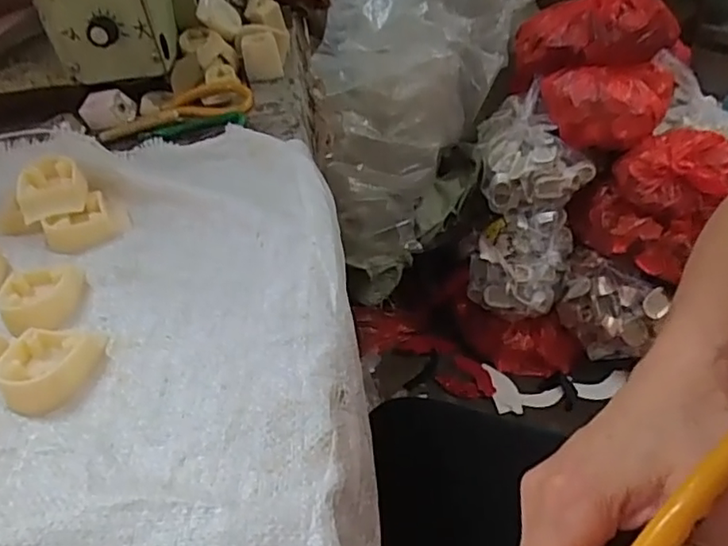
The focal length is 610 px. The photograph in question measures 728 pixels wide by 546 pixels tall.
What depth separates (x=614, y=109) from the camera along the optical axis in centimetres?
107.5

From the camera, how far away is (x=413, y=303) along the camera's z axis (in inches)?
51.01

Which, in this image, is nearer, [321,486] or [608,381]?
[321,486]

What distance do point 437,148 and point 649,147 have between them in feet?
1.212

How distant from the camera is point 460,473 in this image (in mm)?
543

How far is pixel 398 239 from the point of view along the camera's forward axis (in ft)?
3.567

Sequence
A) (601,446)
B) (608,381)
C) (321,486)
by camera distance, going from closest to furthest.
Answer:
(601,446), (321,486), (608,381)

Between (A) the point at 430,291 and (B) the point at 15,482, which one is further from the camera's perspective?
(A) the point at 430,291

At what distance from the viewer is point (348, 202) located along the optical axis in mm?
1073

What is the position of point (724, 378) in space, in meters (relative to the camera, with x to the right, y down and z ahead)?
(0.138, 0.040, 0.236)

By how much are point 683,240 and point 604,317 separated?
7.23 inches

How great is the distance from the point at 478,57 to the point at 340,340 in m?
0.934

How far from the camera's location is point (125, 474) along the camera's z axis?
31.1cm

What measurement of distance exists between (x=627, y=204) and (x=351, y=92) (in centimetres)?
51.4

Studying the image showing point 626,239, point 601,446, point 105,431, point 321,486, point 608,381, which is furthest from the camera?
point 608,381

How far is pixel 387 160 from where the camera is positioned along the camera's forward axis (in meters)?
1.061

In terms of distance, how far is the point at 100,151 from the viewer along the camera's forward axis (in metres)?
0.536

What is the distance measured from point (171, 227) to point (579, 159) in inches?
34.89

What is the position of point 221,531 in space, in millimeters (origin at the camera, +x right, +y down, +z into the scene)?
(-67, 122, 284)

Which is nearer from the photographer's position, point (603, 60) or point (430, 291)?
point (603, 60)

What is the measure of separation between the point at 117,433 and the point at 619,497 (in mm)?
257

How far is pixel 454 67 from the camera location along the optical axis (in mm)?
1094

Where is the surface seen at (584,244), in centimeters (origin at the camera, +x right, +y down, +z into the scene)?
(41.9, -5.4, 115.9)
